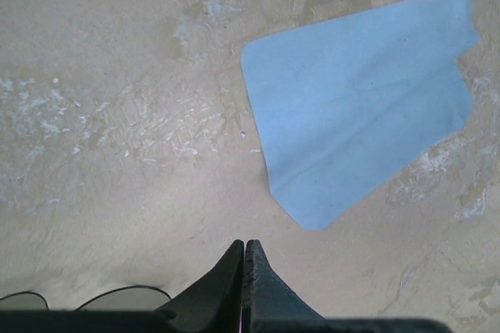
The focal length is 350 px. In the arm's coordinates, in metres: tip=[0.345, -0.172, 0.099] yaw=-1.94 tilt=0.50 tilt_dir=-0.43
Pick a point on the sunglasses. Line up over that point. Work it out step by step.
Sunglasses: at (117, 300)
Where the gripper would land: (246, 185)
Gap right in the image ≈ -0.095 m
Gap up in the image ≈ -0.088 m
Image right, in the arm's axes = (cos(yaw), sin(yaw)) = (cos(-1.94), sin(-1.94)) = (-0.361, -0.933)
Image up, in the arm's axes = (-sin(yaw), cos(yaw)) = (0.933, -0.361)
Move = gap right · image right + gap up · image up = -0.095 · (-0.361, -0.933) + (-0.088) · (0.933, -0.361) = (-0.048, 0.120) m
Goal = tip + move = (0.345, -0.172) + (-0.048, 0.120) = (0.297, -0.052) m
Distance to move = √((-0.048)² + 0.120²) = 0.129 m
Lined up to begin with (within 0.02 m)? 0.129 ≥ 0.02, so no
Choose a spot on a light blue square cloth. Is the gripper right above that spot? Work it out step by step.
Light blue square cloth: at (360, 105)
Where the gripper would land: (246, 185)
Gap right in the image ≈ 0.070 m
Gap up in the image ≈ 0.051 m
Image right, in the arm's axes = (cos(yaw), sin(yaw)) = (cos(-1.94), sin(-1.94)) = (-0.361, -0.933)
Image up, in the arm's axes = (-sin(yaw), cos(yaw)) = (0.933, -0.361)
Move = gap right · image right + gap up · image up = 0.070 · (-0.361, -0.933) + 0.051 · (0.933, -0.361) = (0.022, -0.084) m
Goal = tip + move = (0.345, -0.172) + (0.022, -0.084) = (0.367, -0.256) m
Distance to move = √(0.022² + (-0.084)²) = 0.087 m
Lined up (within 0.02 m)? 0.087 ≥ 0.02, so no
